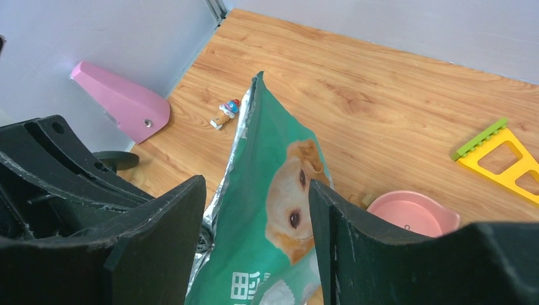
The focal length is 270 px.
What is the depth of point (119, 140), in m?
0.70
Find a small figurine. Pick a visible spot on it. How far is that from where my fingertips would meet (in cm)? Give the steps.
Where the fingertips would meet: at (255, 184), depth ≈ 14.9 cm
Small figurine: at (229, 108), depth ≈ 59.9 cm
Ahead = object depth - fingertip depth = 59.9 - 14.9 = 45.0 cm
Right of the fingertips ≈ -7.6 cm
Down from the fingertips ≈ -11.1 cm
Total distance = sqrt(ahead^2 + right^2 + down^2) = sqrt(45.0^2 + (-7.6)^2 + (-11.1)^2) = 47.0 cm
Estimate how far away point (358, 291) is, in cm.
6.8
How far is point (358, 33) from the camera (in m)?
0.60
